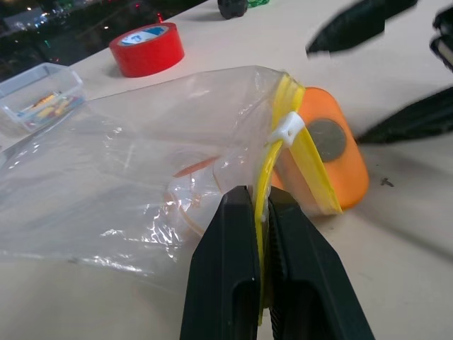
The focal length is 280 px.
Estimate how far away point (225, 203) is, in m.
0.076
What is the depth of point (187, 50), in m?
0.462
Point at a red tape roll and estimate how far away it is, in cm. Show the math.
Pixel: (147, 48)
Opposite edges: (115, 60), (180, 40)
Apparent size = √((180 − 115)² + (60 − 40)²) = 68 px
Actual size ≈ 10.3 cm
Distance = focal length × actual size ÷ apparent size = 280 × 10.3 ÷ 68 = 42.4 cm
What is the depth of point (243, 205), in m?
0.075
